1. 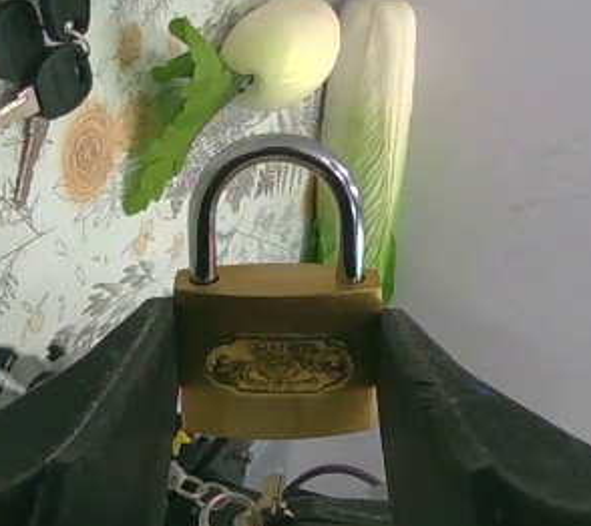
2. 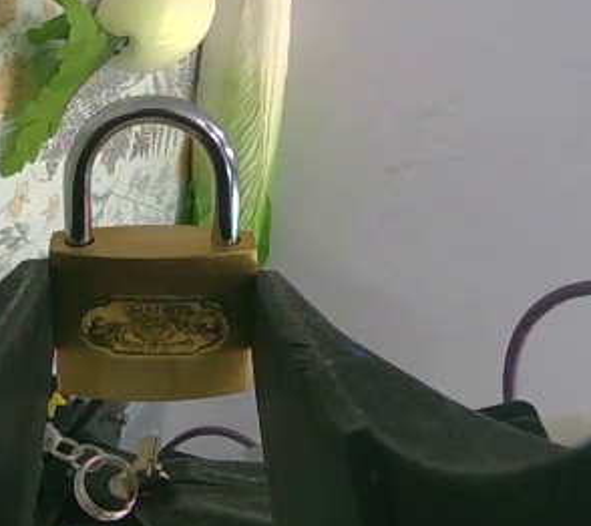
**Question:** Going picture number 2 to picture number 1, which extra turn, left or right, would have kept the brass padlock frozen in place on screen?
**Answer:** Right.

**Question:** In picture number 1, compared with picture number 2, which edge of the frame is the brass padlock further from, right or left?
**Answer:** Left.

